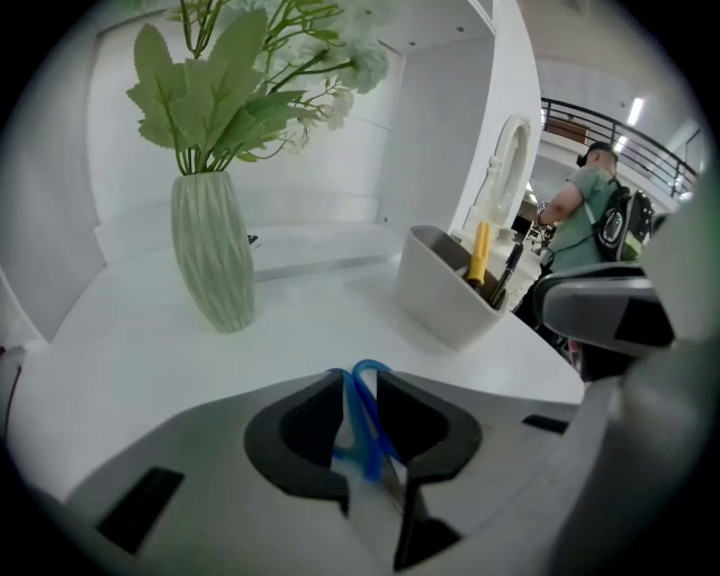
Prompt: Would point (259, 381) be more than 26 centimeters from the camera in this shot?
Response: no

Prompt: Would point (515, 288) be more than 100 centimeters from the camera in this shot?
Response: no

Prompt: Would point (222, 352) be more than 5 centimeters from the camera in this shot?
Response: yes

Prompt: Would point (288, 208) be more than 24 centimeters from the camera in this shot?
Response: yes

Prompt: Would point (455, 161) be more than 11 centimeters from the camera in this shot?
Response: yes

